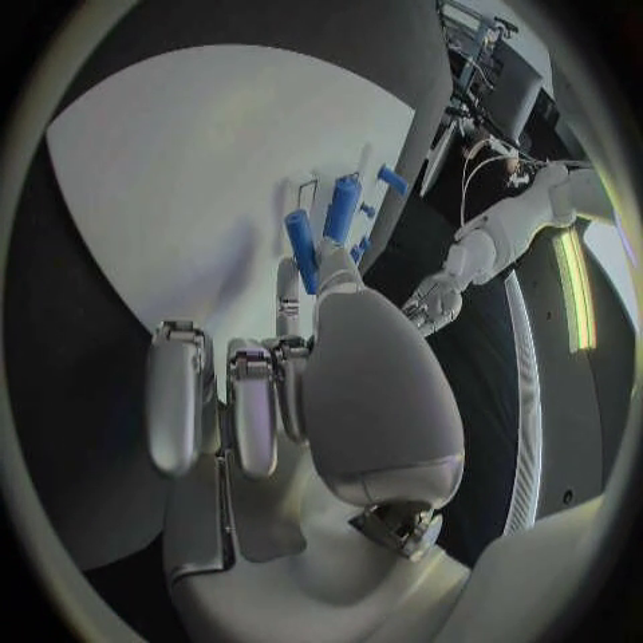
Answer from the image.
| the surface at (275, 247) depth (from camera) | 14 cm |
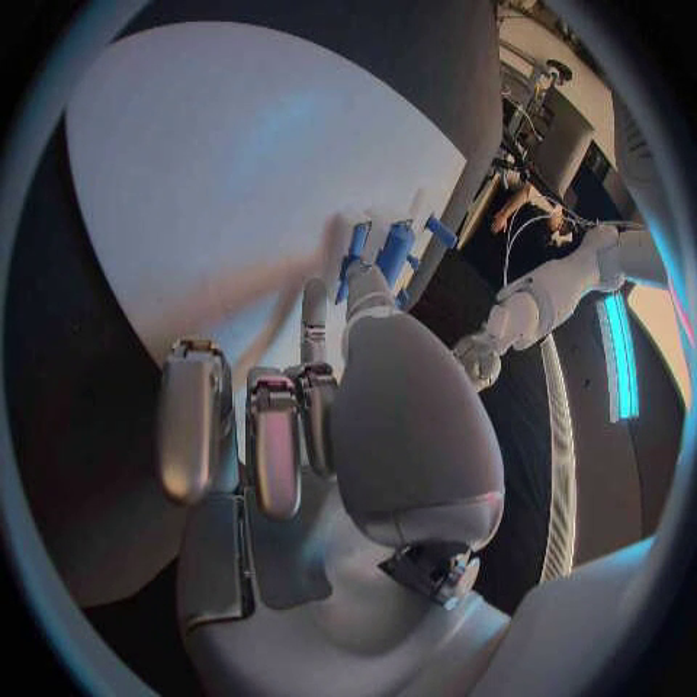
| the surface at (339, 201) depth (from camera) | 10 cm |
